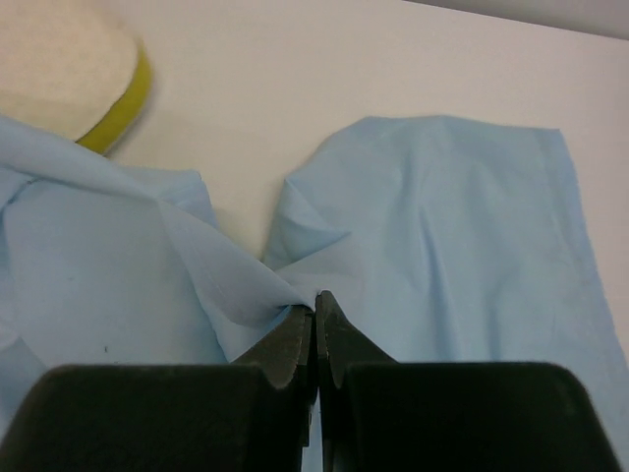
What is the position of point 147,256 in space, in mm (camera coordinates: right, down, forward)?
(-120, 12, 270)

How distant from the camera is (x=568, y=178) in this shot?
1.256 feet

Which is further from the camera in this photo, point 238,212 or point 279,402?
point 238,212

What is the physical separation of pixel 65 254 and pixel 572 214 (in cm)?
44.0

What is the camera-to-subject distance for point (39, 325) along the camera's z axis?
254 mm

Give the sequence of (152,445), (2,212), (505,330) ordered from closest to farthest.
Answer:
1. (152,445)
2. (2,212)
3. (505,330)

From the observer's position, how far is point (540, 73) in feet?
1.330

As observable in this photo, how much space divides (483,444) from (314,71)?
0.411 m

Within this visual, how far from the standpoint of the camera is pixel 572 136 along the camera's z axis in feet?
1.295

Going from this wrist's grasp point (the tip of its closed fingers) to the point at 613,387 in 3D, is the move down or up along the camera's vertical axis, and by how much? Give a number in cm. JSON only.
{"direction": "down", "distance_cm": 10.8}

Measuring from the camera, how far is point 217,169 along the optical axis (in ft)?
1.229

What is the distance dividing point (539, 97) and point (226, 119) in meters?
0.324

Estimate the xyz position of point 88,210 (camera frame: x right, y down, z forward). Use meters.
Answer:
(-0.160, -0.019, 0.266)

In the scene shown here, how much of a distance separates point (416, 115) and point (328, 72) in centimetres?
10.0

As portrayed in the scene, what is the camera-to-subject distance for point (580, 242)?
1.222 ft

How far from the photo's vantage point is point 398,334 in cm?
32.8

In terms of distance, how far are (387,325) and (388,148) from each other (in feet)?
0.560

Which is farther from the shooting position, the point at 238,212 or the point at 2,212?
the point at 238,212

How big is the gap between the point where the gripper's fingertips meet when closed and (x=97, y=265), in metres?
0.191

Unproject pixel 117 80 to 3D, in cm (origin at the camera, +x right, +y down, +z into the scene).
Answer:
(-18.4, -14.4, 34.9)

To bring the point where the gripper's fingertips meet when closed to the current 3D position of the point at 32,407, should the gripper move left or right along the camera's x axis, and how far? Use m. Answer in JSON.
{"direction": "left", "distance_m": 0.022}

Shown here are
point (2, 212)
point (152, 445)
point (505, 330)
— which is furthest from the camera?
point (505, 330)

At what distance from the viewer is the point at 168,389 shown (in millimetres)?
33

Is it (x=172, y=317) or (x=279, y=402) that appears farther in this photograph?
(x=172, y=317)

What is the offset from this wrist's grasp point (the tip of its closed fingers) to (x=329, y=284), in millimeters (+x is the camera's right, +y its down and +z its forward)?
(11, 16, 179)

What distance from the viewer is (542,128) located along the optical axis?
0.392 meters

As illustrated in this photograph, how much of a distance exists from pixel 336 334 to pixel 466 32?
0.426m
